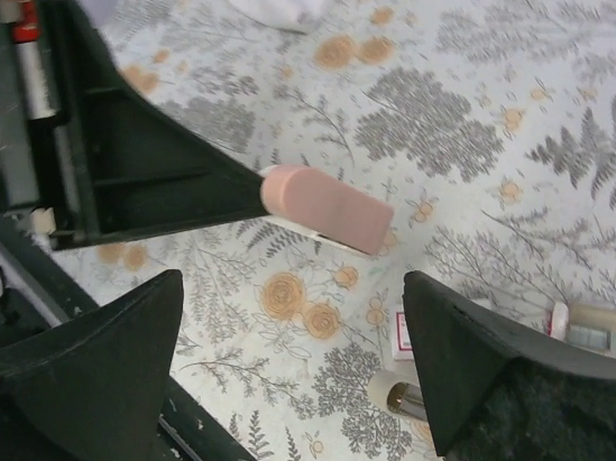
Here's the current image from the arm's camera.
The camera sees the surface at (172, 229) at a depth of 0.185 metres.
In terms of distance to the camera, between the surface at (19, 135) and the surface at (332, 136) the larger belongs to the surface at (332, 136).
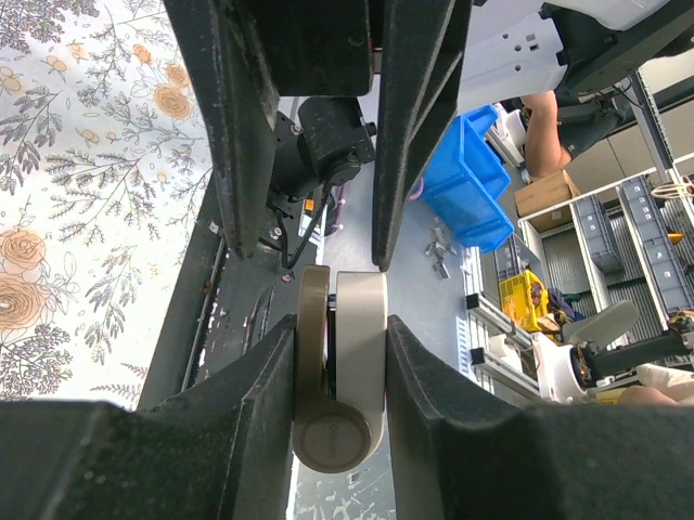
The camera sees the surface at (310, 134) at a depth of 0.432 metres.
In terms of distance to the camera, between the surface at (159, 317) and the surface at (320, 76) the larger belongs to the surface at (159, 317).
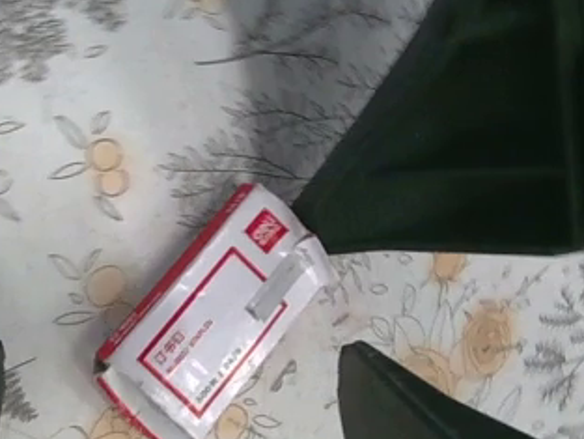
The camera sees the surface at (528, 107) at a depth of 0.184 metres.
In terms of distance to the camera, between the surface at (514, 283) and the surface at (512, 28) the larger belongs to the surface at (514, 283).
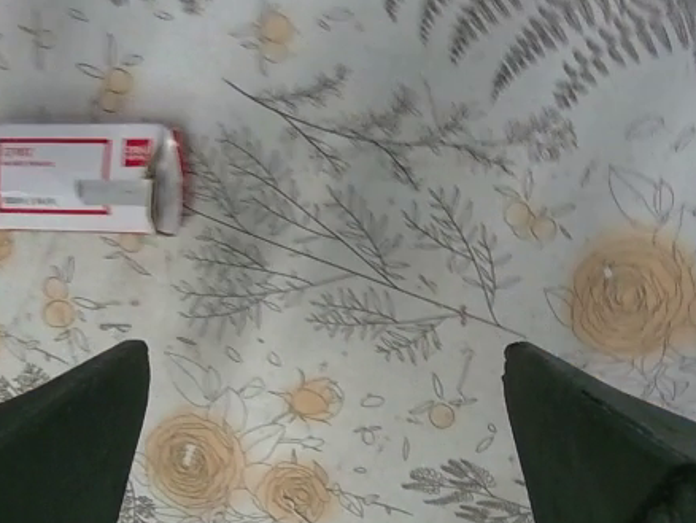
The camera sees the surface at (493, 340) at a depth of 0.222 metres.
